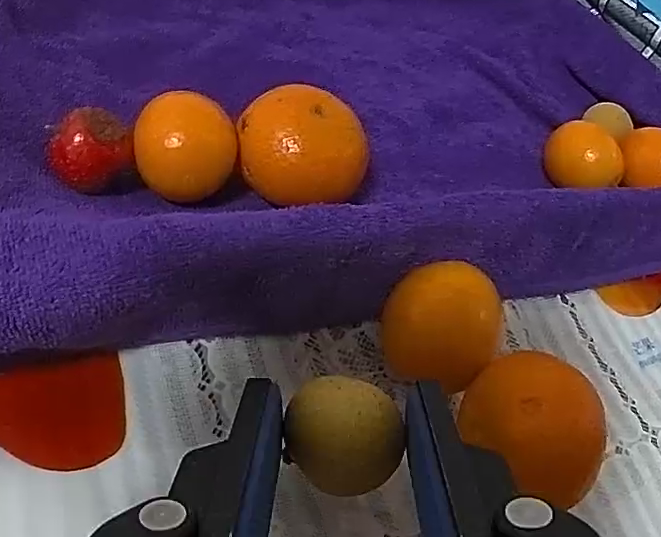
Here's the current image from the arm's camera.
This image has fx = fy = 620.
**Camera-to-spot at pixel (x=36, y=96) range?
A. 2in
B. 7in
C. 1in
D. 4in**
B

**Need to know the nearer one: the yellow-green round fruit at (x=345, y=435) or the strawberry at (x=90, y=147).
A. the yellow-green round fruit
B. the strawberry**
A

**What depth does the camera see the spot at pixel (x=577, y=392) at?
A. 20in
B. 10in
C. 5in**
C

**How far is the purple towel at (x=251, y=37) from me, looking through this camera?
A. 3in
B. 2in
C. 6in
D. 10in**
D

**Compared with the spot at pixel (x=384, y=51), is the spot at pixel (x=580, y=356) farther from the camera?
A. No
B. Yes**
A

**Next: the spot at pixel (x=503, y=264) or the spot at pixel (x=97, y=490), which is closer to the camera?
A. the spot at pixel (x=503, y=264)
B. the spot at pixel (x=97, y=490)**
B

